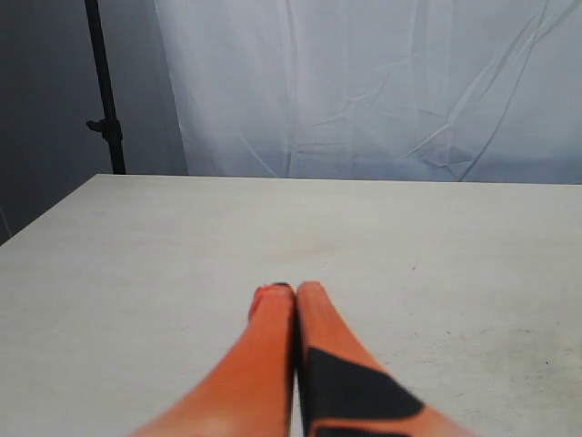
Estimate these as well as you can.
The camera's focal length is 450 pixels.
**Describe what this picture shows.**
An orange and black gripper reaches over a pale tabletop, mostly hiding a small red object, with a wrinkled light-coloured sheet and a black pole behind the table.

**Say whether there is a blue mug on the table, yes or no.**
No, there's no blue mug.

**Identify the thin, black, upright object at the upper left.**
It is a pole, probably part of a stand.

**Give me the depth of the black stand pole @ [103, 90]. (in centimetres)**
72.4

